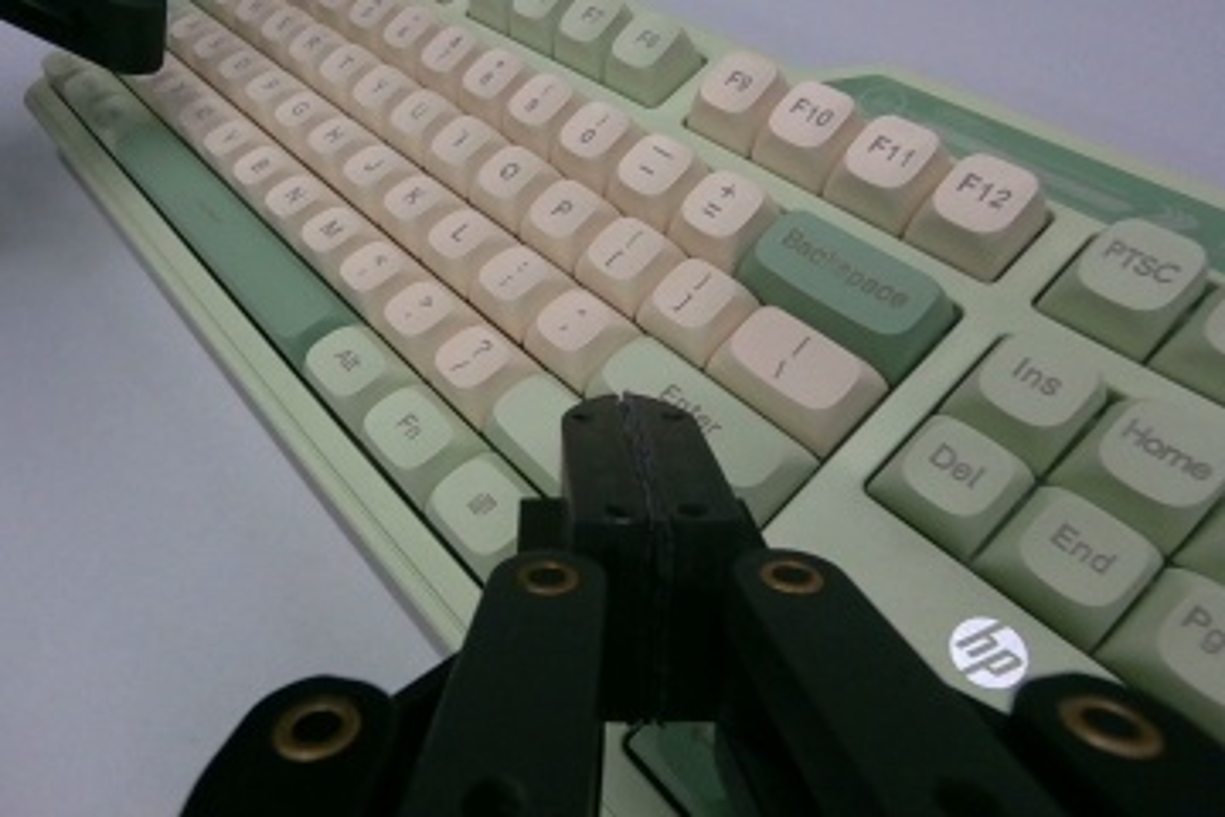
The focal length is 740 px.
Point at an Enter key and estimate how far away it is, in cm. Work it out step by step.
Pixel: (814, 274)
Edge pixels: (763, 235), (932, 344)
Span in the image = sqrt((932 - 763)**2 + (344 - 235)**2) = 201 px
Physical span ~ 3.6 cm
Depth = focal length * physical span / span in the image = 740 * 3.6 / 201 = 13.3 cm
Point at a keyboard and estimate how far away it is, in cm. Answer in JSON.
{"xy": [484, 212], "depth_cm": 17.3}
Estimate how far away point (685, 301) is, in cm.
14.1
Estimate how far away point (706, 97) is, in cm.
16.2
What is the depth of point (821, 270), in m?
0.134
